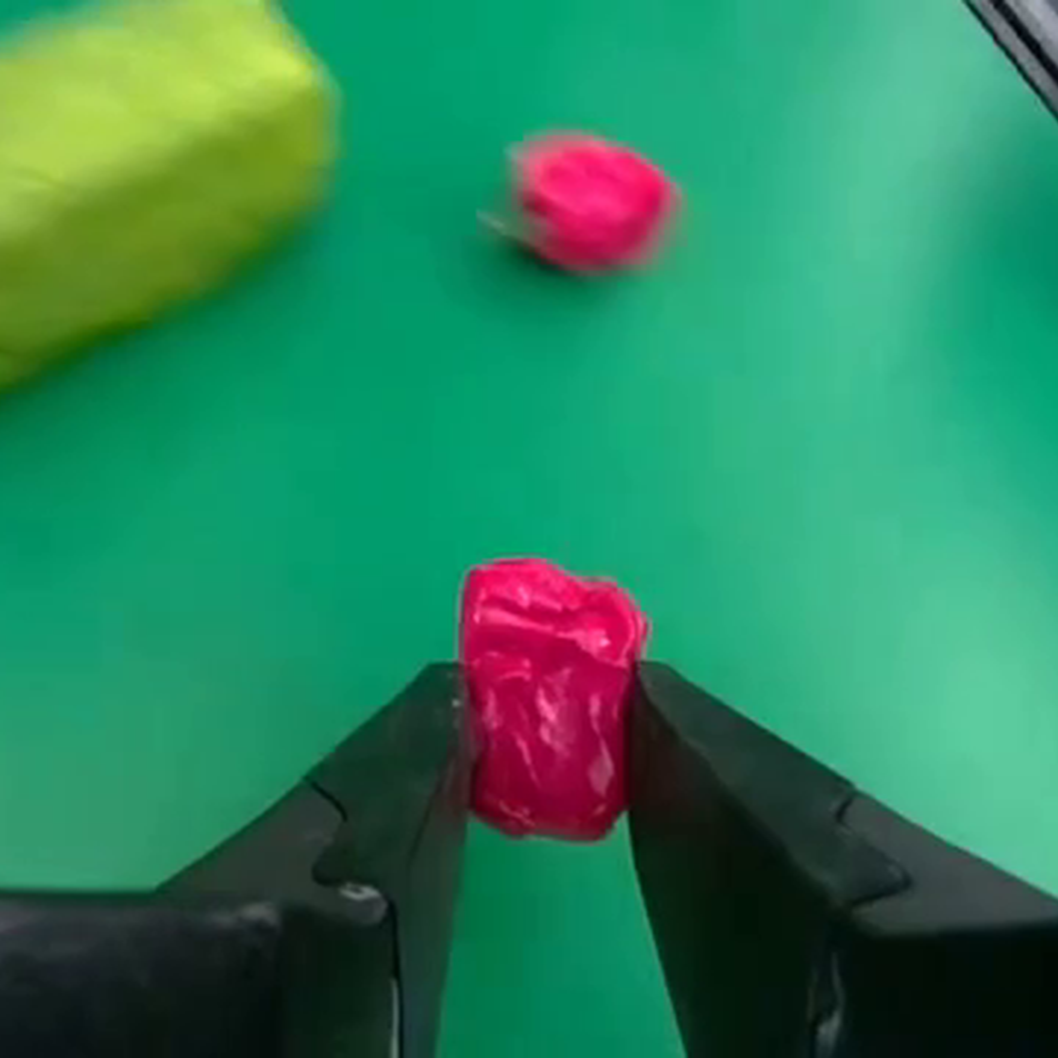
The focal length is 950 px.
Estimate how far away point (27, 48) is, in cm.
14.3
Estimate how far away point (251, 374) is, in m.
0.170
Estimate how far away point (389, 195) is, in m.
0.199
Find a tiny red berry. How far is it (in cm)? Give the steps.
Pixel: (551, 692)
Endpoints: (537, 835), (559, 568)
Size in pixels = sqrt((559 - 537)^2 + (835 - 568)^2) = 268 px
Physical size ≈ 2.9 cm
Depth = focal length * physical size / size in pixels = 950 * 2.9 / 268 = 10.3 cm
